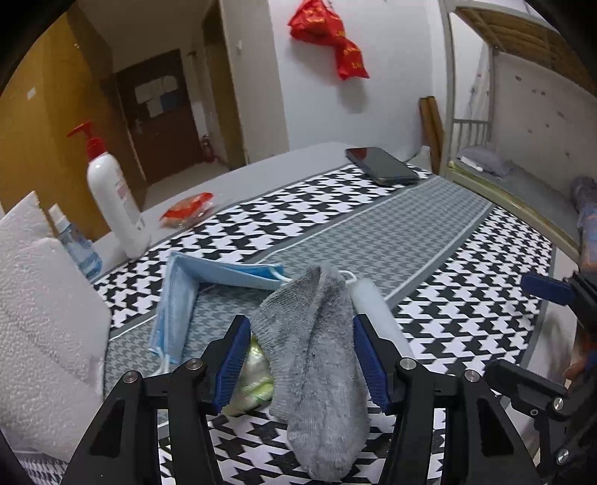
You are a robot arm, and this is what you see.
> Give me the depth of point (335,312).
11.7 cm.
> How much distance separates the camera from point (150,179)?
290.6 cm.
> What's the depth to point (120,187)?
20.8 cm.
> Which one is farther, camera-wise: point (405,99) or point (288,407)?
Point (405,99).
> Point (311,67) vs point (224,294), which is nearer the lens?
Point (224,294).
